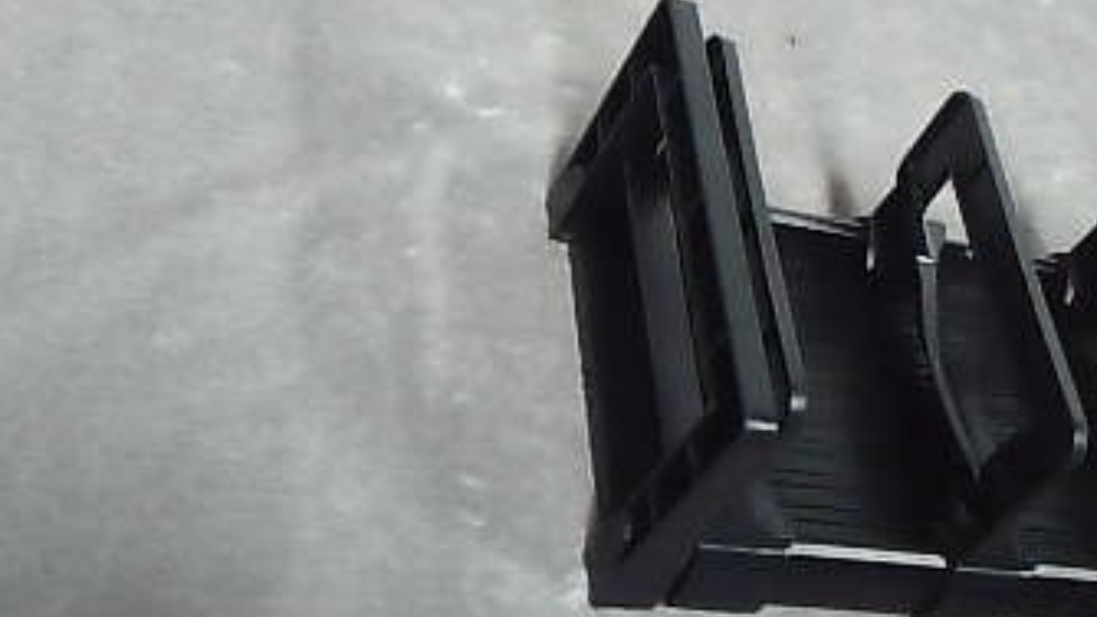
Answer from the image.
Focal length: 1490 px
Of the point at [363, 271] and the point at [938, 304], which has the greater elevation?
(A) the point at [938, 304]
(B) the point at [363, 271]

A

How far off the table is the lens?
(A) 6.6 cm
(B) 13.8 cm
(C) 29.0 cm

C

